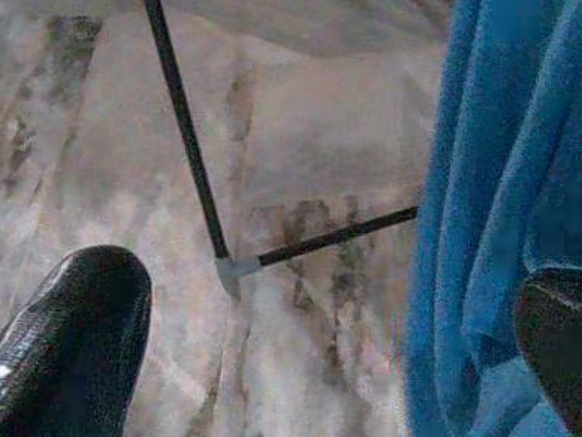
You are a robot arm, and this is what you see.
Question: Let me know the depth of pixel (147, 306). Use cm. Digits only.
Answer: 9.8

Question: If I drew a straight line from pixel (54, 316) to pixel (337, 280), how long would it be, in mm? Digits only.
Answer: 781

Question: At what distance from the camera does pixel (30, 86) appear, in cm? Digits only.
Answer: 105.9

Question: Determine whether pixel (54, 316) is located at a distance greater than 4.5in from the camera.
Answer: Nope

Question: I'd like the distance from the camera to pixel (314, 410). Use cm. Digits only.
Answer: 74.5

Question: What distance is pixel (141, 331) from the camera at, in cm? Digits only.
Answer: 9.5

